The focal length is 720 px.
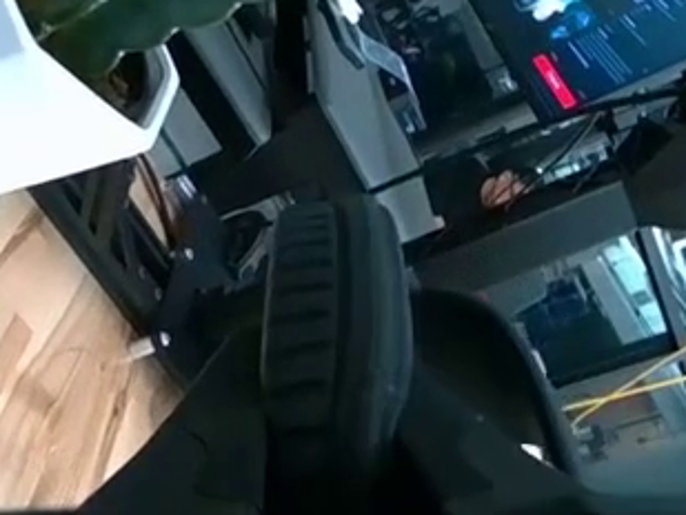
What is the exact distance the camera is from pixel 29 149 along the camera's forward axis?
28.5cm

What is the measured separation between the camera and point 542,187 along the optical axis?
0.481 metres

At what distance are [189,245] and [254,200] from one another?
0.973ft

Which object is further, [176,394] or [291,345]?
[176,394]

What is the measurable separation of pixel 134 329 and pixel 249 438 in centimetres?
45.0

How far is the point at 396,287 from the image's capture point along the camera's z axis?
9.3cm

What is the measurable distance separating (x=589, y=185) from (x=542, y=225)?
0.037 meters

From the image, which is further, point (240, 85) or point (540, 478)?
point (240, 85)

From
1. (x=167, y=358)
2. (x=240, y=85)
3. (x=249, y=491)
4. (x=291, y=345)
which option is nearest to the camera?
(x=249, y=491)

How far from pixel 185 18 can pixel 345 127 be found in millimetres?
592

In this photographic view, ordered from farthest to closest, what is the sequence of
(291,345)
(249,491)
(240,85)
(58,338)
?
1. (240,85)
2. (58,338)
3. (291,345)
4. (249,491)

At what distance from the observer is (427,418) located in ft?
0.258

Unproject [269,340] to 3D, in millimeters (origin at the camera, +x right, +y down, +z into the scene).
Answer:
(-9, 10, 85)

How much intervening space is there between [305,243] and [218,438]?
0.110 ft

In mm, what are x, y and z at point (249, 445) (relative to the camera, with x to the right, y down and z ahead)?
(-9, 18, 70)

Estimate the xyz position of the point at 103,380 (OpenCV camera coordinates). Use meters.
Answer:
(-0.153, 0.079, 0.442)

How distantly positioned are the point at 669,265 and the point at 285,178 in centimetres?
390.0

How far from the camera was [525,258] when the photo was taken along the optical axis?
0.484 meters

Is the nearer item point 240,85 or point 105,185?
point 105,185

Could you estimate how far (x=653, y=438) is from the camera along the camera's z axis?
5019 millimetres

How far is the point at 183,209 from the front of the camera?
622 millimetres

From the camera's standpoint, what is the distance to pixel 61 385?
40.1cm

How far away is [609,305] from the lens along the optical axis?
4.523m
